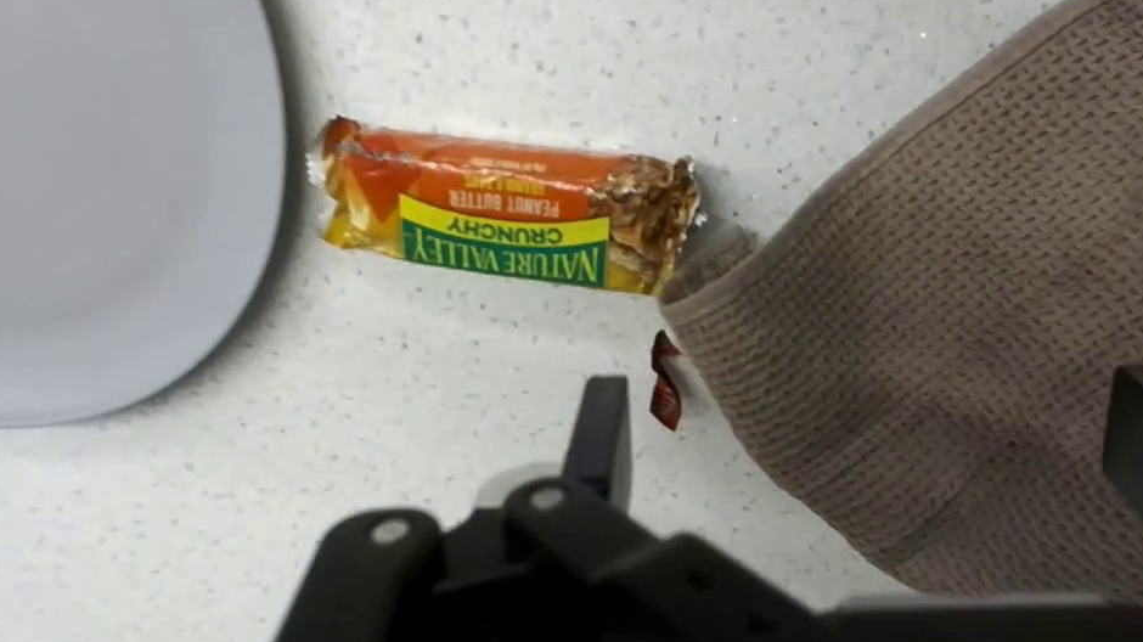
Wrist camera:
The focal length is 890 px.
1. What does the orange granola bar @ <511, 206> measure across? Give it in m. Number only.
0.042
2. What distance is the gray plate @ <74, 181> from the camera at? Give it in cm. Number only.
30.3
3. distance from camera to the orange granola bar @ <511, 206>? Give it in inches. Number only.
11.0
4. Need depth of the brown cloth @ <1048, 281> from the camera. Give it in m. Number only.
0.260
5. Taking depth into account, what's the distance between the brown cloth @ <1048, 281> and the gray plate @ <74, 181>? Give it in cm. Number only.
32.0
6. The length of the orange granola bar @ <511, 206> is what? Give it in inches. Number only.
4.6
